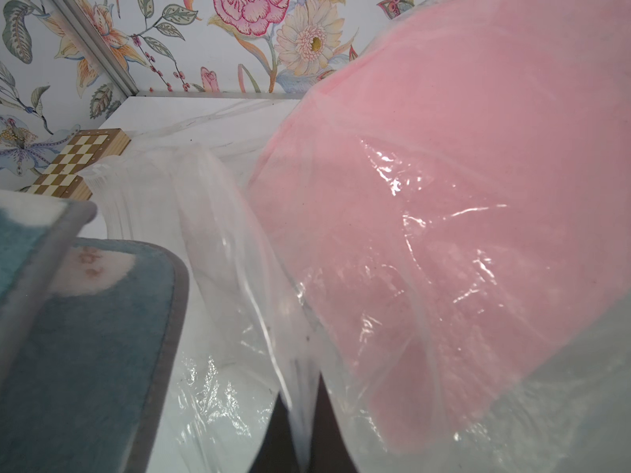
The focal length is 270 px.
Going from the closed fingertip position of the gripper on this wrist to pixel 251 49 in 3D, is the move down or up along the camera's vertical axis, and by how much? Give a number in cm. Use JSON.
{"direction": "up", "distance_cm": 39.0}

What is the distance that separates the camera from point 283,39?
471 millimetres

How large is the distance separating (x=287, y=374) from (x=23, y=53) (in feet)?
2.710

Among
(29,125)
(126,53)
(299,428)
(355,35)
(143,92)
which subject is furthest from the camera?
(143,92)

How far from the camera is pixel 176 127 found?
53.2cm

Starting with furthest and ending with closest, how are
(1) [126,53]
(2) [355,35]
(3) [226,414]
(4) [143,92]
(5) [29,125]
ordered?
(4) [143,92] > (1) [126,53] > (5) [29,125] > (2) [355,35] > (3) [226,414]

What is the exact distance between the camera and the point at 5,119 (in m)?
0.496

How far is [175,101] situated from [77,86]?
0.254 metres

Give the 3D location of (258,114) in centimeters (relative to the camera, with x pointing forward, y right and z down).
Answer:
(49.7, -11.1, -21.9)

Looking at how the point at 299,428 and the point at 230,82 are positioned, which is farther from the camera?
the point at 230,82

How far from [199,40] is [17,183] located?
48.9 centimetres

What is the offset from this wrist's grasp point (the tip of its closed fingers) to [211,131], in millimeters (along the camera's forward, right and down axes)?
(404, -201, -240)

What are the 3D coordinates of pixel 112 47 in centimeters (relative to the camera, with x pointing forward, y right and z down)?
(59.4, -48.9, -42.4)

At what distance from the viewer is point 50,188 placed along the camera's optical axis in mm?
461

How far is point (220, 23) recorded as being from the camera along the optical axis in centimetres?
48.1

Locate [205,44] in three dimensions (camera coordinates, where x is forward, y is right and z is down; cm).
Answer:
(52.2, -22.9, -37.1)

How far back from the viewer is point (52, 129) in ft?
1.863

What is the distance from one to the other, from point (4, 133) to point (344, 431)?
79.6cm

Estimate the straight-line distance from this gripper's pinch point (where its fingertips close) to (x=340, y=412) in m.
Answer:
0.143

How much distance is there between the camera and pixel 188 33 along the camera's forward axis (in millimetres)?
513

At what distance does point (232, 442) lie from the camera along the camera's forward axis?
0.796 ft

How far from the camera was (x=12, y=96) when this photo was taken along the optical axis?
498 mm

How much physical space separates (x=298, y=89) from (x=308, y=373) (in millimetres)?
559

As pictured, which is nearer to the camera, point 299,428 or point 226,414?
point 299,428

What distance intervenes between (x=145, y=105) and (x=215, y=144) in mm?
290

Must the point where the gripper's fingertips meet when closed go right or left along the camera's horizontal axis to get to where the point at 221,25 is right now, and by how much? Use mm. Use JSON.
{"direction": "left", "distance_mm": 176}

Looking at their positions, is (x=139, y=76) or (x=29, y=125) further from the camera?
(x=139, y=76)
